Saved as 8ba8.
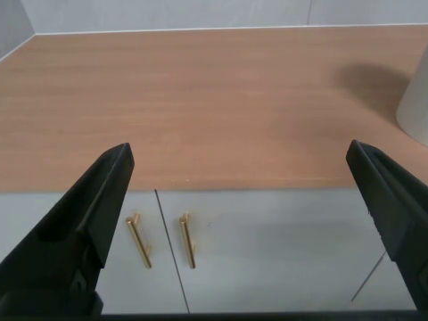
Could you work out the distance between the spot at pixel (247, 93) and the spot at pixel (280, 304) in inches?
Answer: 23.0
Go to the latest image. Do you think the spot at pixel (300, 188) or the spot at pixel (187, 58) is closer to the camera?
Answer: spot at pixel (300, 188)
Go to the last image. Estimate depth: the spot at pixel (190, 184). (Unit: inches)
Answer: 15.6
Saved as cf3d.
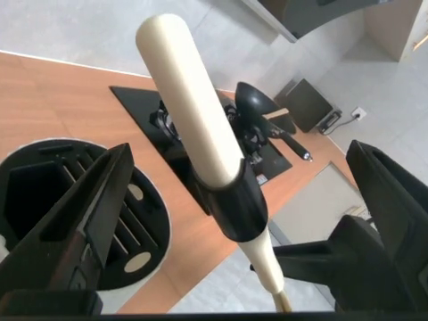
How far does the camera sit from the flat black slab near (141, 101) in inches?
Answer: 27.5
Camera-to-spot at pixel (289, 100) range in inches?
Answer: 71.2
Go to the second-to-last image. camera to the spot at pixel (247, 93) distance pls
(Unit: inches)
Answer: 22.5
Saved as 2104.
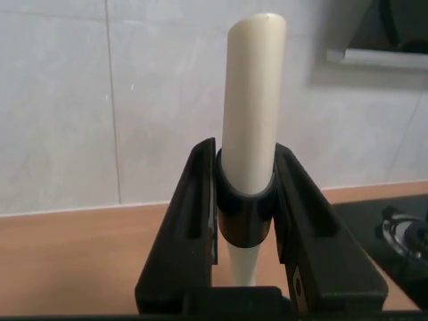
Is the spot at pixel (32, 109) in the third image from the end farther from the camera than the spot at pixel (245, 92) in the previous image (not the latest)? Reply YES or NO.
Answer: NO
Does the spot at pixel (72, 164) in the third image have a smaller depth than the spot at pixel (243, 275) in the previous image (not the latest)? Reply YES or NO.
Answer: YES
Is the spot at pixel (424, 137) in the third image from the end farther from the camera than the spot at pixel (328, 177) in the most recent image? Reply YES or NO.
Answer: NO
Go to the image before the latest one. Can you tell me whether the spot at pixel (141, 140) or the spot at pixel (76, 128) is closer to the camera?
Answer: spot at pixel (76, 128)
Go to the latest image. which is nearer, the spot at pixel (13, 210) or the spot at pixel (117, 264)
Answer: spot at pixel (117, 264)
